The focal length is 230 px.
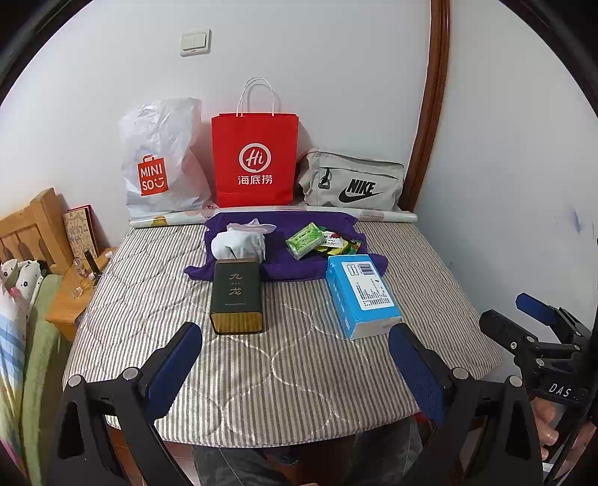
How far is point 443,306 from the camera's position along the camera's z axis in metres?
0.44

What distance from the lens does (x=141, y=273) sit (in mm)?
432

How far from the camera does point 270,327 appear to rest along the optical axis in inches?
14.80

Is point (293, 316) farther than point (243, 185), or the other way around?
point (243, 185)

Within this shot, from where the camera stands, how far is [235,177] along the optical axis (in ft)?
1.96

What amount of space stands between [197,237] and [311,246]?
0.29 metres

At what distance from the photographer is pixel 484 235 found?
0.52 metres

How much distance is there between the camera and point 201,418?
243 mm

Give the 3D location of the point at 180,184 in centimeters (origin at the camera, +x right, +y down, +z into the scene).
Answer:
(-29.4, -19.3, 51.5)

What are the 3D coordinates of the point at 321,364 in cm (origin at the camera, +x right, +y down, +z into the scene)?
(4.2, 16.5, 33.3)

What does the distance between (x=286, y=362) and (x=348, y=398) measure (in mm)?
113

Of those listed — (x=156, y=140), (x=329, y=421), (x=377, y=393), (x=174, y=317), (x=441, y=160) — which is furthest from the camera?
(x=441, y=160)

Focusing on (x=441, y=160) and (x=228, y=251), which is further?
(x=441, y=160)

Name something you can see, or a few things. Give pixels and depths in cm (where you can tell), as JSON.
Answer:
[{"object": "striped table", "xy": [284, 366], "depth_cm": 32.5}, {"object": "white crumpled cloth", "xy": [239, 244], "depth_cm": 40.7}, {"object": "wooden bedside stand", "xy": [67, 298]}, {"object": "dark tea tin", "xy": [236, 295], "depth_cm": 34.0}, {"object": "paper roll", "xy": [385, 215], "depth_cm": 67.4}, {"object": "red paper bag", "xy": [256, 168], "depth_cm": 59.0}]

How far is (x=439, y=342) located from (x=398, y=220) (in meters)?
0.44

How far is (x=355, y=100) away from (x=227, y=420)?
2.863 feet

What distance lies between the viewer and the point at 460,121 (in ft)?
1.69

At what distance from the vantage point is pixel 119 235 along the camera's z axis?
0.72 m
